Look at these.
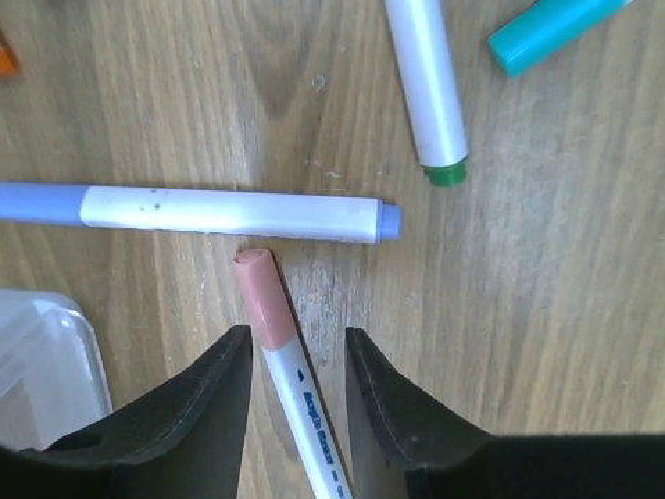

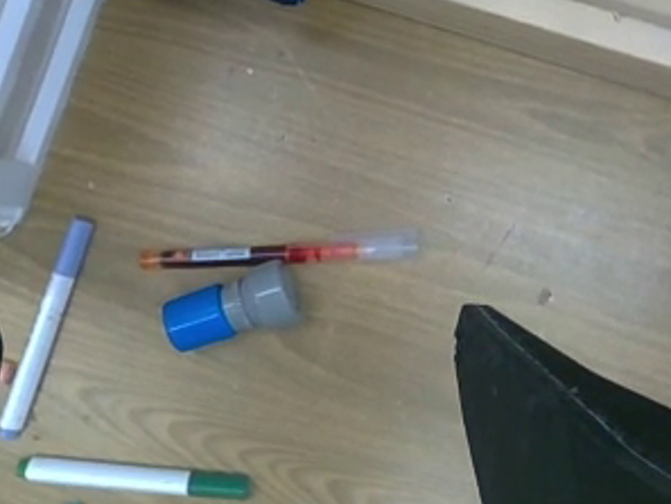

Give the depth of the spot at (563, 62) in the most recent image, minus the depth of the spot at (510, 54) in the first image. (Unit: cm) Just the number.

30.3

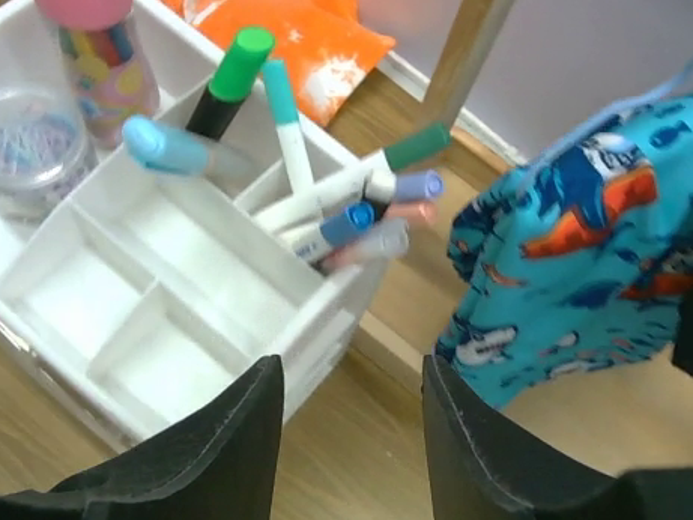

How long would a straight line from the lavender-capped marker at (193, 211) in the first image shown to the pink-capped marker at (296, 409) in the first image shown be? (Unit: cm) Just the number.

7.4

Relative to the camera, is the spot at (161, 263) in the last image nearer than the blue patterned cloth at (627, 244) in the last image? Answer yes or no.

no

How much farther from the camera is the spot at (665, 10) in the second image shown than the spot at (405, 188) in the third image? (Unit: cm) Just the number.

18.0

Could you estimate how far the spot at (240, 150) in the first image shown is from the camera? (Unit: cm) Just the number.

15.8

